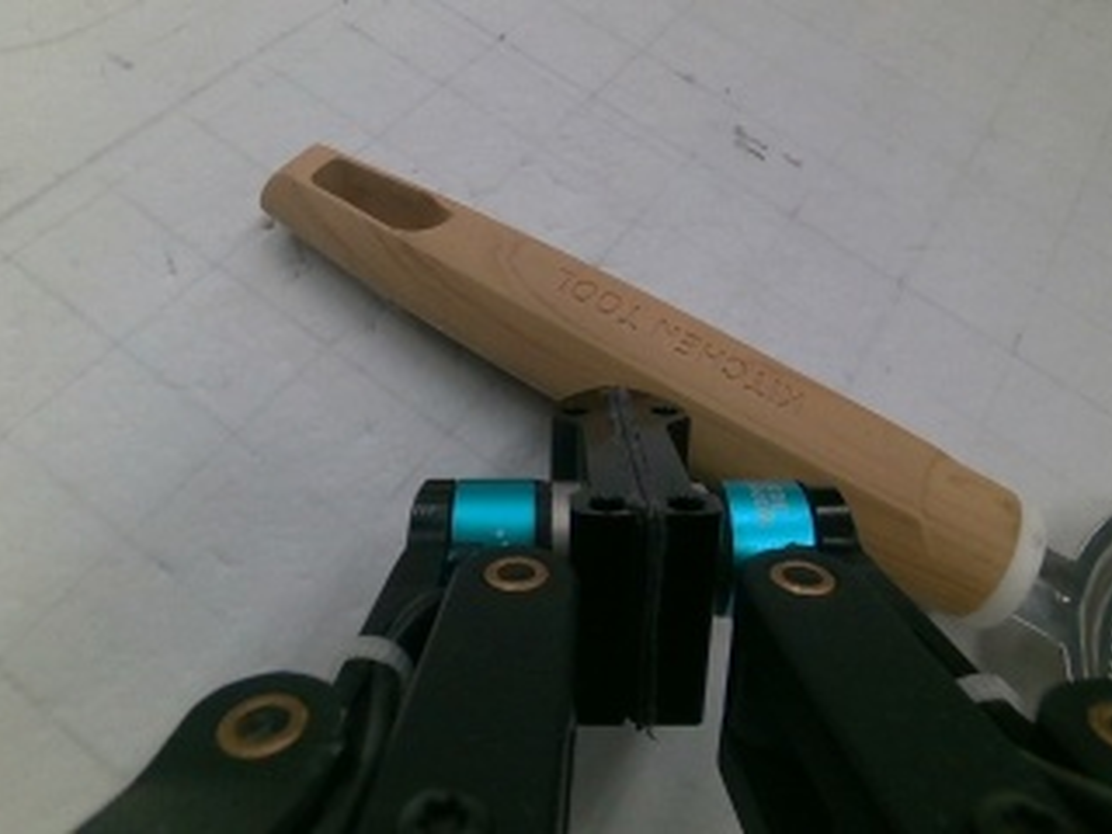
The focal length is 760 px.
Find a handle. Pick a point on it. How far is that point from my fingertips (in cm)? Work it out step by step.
Where the fingertips would meet: pixel (603, 466), depth ≈ 11.4 cm
Handle: pixel (585, 321), depth ≈ 10.5 cm
Forward = object depth - fingertip depth = 10.5 - 11.4 = -0.9 cm
Right of the fingertips ≈ -0.3 cm
Down from the fingertips ≈ -2.1 cm
Total distance = √(forward² + right² + down²) = √((-0.9)² + (-0.3)² + (-2.1)²) = 2.3 cm
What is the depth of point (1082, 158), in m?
0.17
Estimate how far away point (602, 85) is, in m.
0.16
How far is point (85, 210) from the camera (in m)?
0.12
